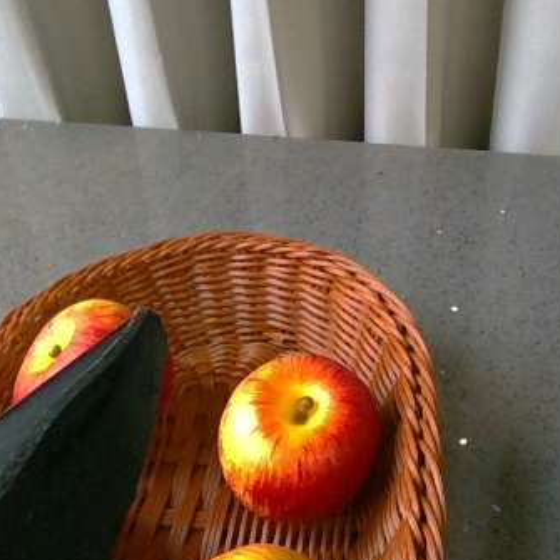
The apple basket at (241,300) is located 33.2 cm from the end effector's fingertips.
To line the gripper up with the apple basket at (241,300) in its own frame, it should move 8.8 cm left and 19.9 cm down.
